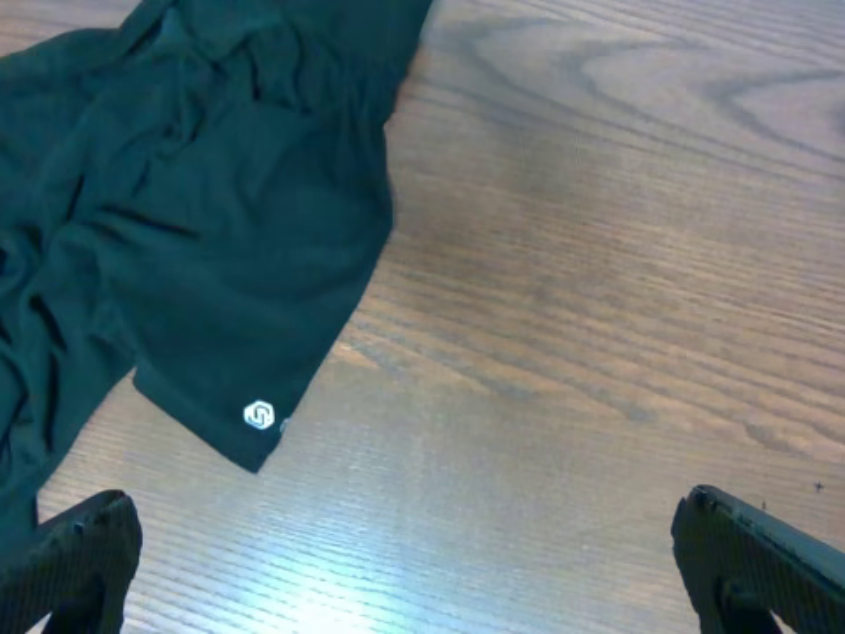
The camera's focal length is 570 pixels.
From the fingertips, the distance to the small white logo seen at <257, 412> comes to 281 mm.
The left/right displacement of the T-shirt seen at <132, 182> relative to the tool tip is 191 mm to the left.
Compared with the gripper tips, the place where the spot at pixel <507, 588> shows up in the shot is lower.
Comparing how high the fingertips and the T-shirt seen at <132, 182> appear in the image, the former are lower.
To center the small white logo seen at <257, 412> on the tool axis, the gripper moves 95 mm to the left and 140 mm down.
